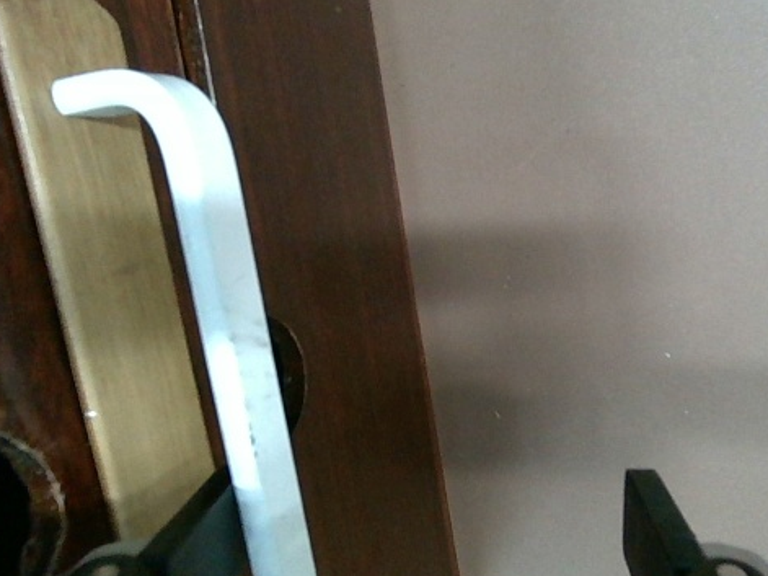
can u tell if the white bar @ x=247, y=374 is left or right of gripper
left
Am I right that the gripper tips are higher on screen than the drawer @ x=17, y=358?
no
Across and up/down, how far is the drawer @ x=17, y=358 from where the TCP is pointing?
7.6 centimetres left; 4.9 centimetres up
